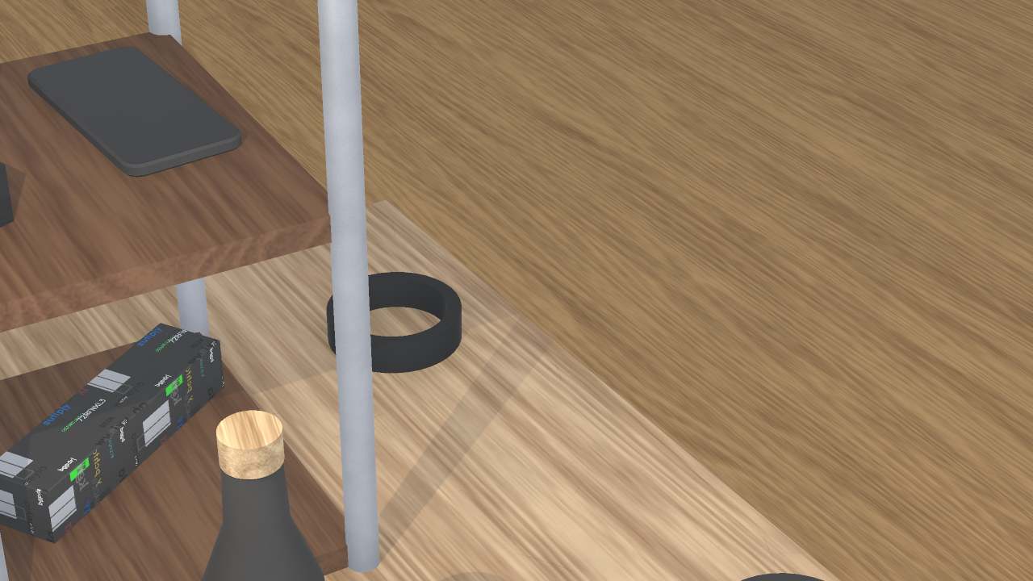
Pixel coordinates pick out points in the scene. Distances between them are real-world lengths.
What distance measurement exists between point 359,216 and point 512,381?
32.6cm

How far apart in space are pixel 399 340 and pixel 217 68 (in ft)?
6.727

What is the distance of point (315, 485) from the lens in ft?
3.783

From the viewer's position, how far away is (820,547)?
215.2 cm

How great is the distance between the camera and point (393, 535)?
113.8 centimetres

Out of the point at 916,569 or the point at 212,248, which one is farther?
the point at 916,569

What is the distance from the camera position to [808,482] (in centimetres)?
225.5

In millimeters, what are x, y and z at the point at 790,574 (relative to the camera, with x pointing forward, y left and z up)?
(1104, -164, -170)

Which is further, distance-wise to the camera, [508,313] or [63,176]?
[508,313]

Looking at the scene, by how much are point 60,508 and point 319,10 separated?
36.7cm

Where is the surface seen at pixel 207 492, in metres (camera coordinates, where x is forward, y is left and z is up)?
(1.146, 0.192, -0.126)

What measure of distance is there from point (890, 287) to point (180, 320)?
5.076 ft

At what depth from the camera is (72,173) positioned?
1021 millimetres

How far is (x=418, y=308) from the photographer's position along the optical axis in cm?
135.7

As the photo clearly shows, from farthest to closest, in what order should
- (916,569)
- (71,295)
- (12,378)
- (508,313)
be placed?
(916,569), (508,313), (12,378), (71,295)

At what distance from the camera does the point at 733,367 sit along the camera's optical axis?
2465 mm

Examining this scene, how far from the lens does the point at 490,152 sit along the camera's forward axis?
2.978m
